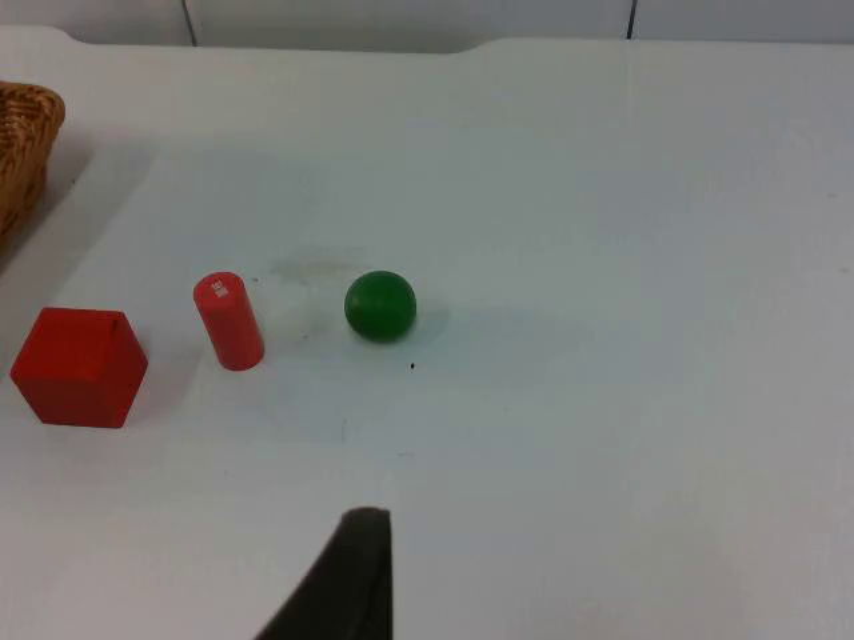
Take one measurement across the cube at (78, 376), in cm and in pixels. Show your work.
Real size ≈ 6.8 cm
Edges: (75, 426), (83, 310)
Size in the image = √((83 - 75)² + (426 - 310)²) = 116 px
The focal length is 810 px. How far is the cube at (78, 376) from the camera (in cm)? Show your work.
Distance = focal length × real size / size in the image = 810 × 6.8 / 116 = 47.5 cm
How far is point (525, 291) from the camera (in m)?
0.535
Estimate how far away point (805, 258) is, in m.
0.543
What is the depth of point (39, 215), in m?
0.604
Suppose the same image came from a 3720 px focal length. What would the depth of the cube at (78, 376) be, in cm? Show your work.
Distance = focal length × real size / size in the image = 3720 × 6.8 / 116 = 218.1 cm
